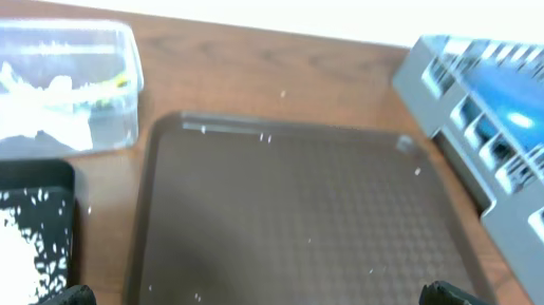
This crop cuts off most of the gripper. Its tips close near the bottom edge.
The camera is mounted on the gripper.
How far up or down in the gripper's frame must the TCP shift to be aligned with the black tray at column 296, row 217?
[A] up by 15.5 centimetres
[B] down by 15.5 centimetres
B

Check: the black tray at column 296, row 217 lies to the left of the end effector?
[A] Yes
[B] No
B

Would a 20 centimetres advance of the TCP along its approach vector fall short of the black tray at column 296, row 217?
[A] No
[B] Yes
B

